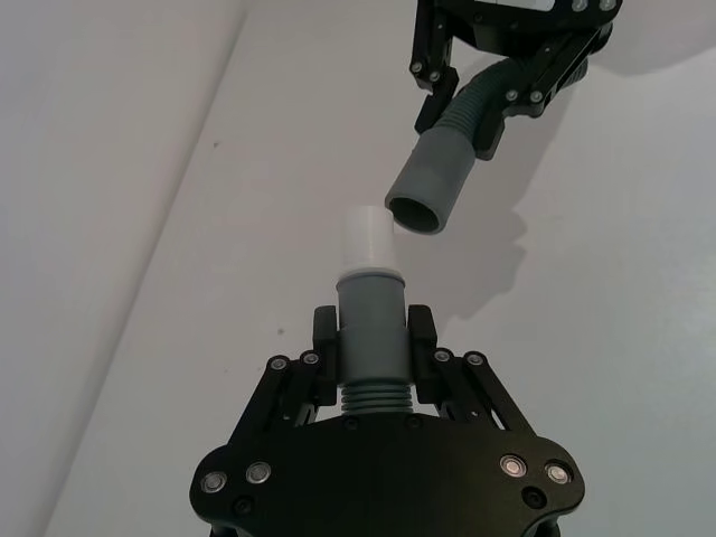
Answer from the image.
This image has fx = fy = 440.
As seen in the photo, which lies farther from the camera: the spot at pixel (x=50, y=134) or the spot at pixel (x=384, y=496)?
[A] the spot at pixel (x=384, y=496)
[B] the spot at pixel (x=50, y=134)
[B] the spot at pixel (x=50, y=134)
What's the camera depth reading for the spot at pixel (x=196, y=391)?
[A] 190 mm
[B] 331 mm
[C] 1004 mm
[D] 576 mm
[B] 331 mm
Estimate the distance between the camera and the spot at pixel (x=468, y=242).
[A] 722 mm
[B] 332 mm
[B] 332 mm
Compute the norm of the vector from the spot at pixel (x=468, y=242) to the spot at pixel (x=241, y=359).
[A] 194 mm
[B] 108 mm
[A] 194 mm
